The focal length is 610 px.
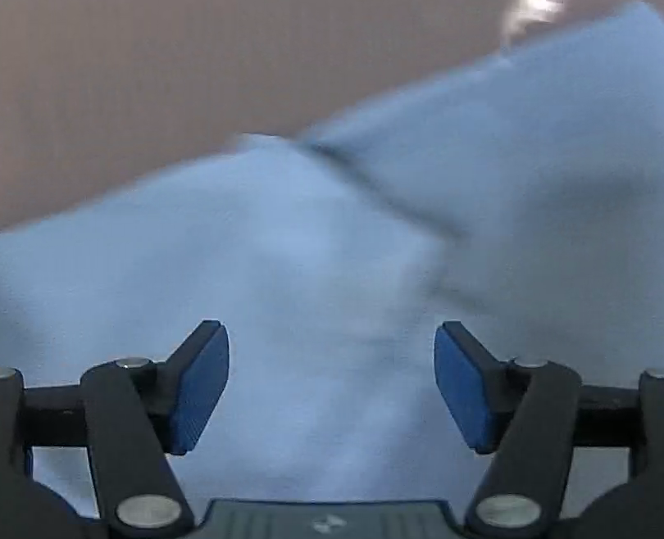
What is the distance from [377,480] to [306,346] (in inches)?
2.74

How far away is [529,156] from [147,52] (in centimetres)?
28.2

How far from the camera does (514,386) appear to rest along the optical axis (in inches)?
4.34

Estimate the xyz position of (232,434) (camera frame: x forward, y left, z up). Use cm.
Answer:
(25.1, 4.1, -6.9)

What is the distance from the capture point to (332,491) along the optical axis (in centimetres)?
24.2

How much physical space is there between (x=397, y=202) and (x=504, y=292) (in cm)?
7.9

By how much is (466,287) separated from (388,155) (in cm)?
10.4

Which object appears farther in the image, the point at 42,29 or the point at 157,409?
the point at 42,29

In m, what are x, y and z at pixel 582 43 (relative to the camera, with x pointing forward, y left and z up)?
(0.502, -0.229, 0.201)

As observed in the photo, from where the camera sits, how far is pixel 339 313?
29.3cm

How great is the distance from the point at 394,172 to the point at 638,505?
31.0 centimetres

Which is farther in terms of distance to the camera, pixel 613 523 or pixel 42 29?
pixel 42 29

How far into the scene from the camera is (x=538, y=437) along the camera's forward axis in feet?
0.277

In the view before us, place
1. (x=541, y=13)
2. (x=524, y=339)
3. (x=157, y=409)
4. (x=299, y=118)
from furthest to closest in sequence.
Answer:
(x=541, y=13)
(x=299, y=118)
(x=524, y=339)
(x=157, y=409)

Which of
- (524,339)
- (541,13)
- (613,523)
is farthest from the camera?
(541,13)

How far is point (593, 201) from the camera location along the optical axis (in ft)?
1.231

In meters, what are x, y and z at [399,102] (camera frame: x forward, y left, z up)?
(0.408, -0.046, 0.113)

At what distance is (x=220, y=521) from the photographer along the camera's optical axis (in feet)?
0.223

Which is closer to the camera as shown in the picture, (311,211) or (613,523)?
(613,523)

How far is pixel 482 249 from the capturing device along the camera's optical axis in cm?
33.3

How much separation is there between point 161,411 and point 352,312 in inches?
7.63

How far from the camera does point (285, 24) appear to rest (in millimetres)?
463

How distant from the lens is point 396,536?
65 mm
